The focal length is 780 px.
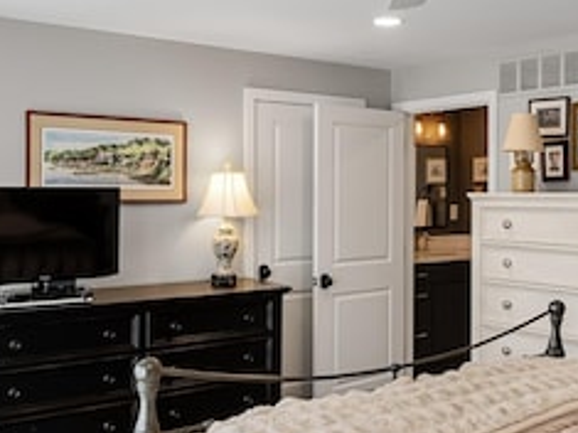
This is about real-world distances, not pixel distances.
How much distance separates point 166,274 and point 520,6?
2448mm

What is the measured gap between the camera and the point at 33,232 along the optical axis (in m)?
3.89

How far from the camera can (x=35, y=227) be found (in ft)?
12.8

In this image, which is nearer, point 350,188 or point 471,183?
point 350,188

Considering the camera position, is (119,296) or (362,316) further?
(362,316)

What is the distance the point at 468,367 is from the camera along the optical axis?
2.45m

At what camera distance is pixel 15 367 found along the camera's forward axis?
3.65 meters

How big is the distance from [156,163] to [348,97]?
152cm

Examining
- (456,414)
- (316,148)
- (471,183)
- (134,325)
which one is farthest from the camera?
(471,183)

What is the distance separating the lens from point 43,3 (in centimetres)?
375

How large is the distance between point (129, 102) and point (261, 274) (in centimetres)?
133

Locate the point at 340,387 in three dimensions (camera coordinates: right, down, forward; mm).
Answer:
(338, 1081, 4938)

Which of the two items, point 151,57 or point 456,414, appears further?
point 151,57

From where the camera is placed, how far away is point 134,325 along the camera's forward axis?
12.9 feet

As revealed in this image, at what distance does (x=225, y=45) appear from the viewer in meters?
4.68

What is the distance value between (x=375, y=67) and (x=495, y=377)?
3517 mm

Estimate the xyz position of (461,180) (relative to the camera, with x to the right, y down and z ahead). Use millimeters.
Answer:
(1528, -316, 6762)

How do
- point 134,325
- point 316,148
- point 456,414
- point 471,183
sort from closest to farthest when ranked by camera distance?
point 456,414 → point 134,325 → point 316,148 → point 471,183

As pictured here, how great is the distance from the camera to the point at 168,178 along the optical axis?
4.56 meters

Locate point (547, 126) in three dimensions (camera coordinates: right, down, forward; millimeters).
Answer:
(1484, -515, 4357)

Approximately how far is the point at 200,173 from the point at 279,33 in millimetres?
980

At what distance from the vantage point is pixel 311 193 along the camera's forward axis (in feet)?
16.8

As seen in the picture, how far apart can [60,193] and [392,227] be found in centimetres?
225
